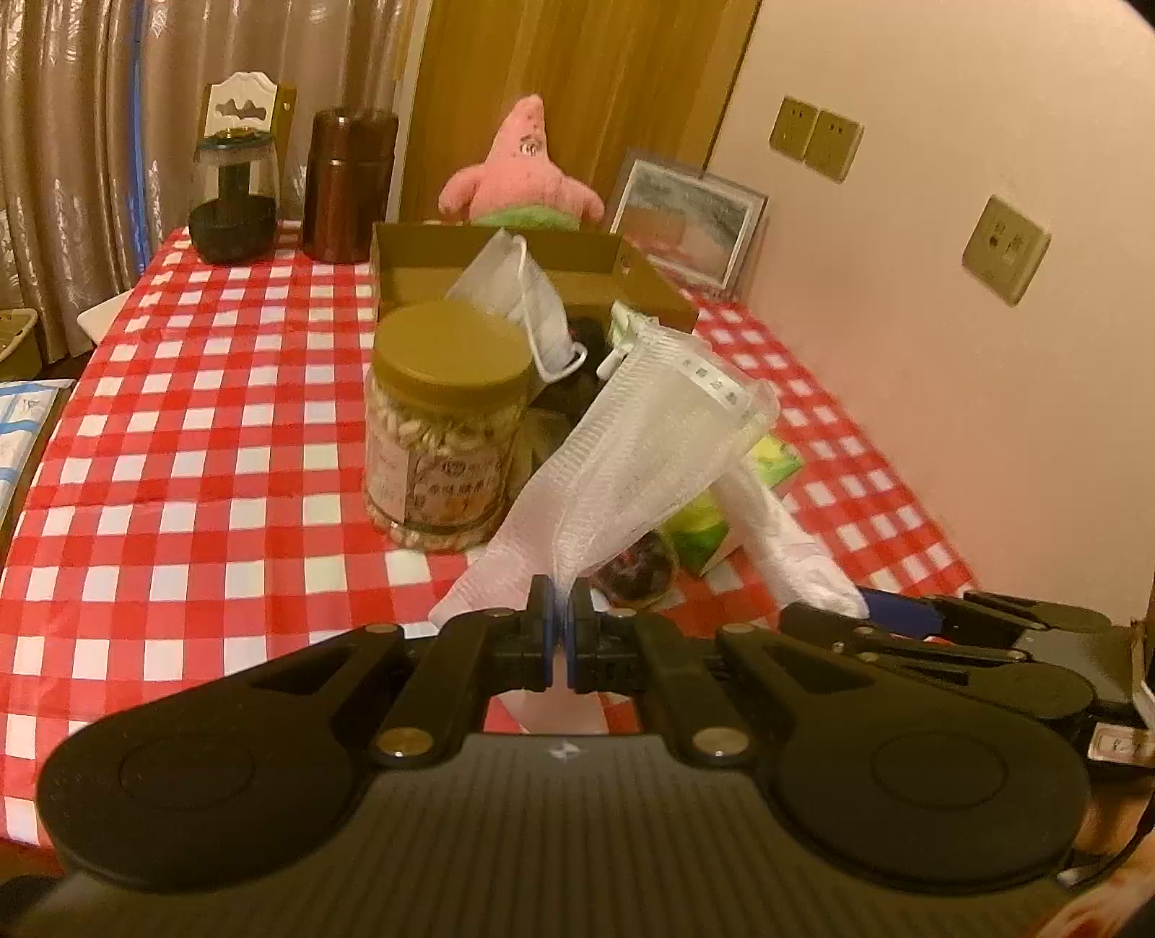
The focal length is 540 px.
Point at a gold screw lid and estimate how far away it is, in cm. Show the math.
Position in the image: (442, 353)
Edges: (374, 353), (531, 356)
Apparent size = sqrt((531 - 374)^2 + (356 - 353)^2) = 157 px
Actual size ≈ 8.8 cm
Depth = focal length * actual size / apparent size = 540 * 8.8 / 157 = 30.3 cm
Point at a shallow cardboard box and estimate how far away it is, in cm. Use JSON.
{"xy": [595, 268], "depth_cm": 71.8}
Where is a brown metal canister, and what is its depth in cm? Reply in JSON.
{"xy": [351, 151], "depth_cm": 52.3}
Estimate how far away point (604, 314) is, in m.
0.517
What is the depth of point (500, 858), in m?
0.041
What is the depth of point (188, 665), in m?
0.238
